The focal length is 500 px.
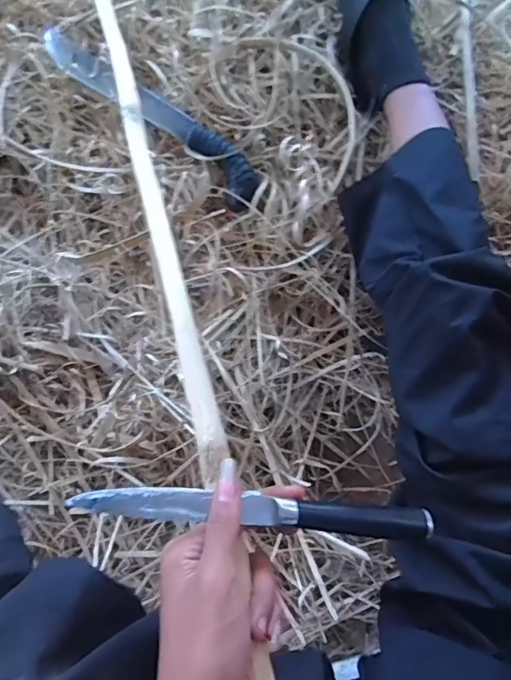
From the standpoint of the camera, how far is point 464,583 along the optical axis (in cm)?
41.4

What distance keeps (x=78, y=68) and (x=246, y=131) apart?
0.823 feet

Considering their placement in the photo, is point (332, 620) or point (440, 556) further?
point (332, 620)

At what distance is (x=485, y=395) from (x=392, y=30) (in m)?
0.499

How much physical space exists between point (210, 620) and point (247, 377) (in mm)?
415

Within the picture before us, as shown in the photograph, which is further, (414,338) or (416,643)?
(414,338)

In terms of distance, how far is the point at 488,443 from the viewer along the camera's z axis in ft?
1.413

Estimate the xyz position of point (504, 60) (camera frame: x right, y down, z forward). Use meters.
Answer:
(0.340, -0.382, 0.687)

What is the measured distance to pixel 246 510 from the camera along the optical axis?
0.307 metres

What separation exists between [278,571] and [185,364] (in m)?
0.374

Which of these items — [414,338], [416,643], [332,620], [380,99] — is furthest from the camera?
[380,99]

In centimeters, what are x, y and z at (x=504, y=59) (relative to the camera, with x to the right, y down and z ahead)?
(34.0, -38.4, 68.6)

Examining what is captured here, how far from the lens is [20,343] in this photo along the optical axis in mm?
672

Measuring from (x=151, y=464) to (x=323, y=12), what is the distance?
64.2cm

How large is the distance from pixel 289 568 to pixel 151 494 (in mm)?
393

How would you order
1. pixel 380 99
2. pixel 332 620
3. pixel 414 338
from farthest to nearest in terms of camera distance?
pixel 380 99 → pixel 332 620 → pixel 414 338

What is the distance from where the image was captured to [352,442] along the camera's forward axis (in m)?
0.690

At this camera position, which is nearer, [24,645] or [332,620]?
[24,645]

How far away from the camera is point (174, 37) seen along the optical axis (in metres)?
0.692

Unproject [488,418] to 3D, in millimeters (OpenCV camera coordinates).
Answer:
(202, 68, 437)

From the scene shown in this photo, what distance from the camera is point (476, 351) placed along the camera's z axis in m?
0.440

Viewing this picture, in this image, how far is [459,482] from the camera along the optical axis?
1.416 ft

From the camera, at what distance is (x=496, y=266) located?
0.464m
